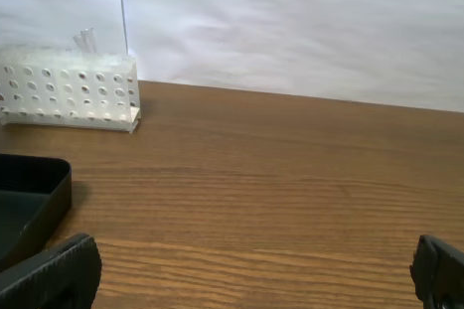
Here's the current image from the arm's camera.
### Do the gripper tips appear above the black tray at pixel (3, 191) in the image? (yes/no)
no

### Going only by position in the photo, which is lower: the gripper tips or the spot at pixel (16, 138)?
the gripper tips

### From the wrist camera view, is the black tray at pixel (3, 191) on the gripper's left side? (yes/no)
yes

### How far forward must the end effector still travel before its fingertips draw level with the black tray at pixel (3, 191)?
approx. 0.200 m

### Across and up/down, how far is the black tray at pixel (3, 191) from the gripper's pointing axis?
left: 0.266 m and down: 0.119 m

